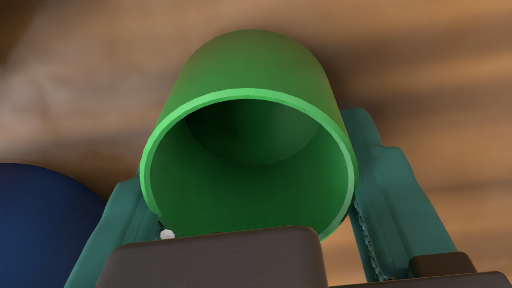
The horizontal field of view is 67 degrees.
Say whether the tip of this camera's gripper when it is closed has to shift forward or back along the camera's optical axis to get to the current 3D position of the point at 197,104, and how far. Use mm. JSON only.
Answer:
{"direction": "back", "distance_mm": 62}

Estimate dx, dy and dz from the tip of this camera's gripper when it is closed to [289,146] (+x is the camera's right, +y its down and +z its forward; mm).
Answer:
(12, -2, 6)

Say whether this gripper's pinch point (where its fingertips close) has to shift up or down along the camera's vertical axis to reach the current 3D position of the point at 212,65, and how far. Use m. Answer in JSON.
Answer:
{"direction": "up", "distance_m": 0.026}

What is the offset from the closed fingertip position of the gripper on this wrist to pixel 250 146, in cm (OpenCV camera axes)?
(-0.4, -0.2, 0.6)

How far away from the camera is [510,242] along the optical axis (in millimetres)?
197

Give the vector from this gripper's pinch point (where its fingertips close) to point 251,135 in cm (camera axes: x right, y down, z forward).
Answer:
(-0.4, -0.6, 0.3)

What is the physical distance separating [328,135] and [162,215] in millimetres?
65

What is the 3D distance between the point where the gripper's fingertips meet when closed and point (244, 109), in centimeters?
1.8

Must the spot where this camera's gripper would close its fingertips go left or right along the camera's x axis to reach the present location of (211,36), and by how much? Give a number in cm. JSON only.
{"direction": "left", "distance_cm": 1.8}

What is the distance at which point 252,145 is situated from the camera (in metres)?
0.164

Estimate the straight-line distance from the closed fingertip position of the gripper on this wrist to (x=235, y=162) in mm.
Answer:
16

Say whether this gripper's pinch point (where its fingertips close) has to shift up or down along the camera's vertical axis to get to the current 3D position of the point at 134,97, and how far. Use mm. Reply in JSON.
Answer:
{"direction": "up", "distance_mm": 21}

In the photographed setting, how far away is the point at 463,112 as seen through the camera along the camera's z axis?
0.519 feet

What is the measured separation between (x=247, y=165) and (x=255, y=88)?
0.078m

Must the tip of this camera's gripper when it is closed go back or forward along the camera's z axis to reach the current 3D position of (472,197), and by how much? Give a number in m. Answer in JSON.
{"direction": "forward", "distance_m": 0.024}

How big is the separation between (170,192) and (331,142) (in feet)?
0.188

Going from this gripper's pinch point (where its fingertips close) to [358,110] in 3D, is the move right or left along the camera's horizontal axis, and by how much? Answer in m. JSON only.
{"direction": "right", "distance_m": 0.036}

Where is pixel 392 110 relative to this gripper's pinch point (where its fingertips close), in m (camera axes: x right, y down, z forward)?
(0.053, -0.016, 0.000)

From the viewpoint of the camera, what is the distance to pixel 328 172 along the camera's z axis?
133 mm

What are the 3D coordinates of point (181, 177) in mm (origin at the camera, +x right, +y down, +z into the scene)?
(-26, 12, 138)
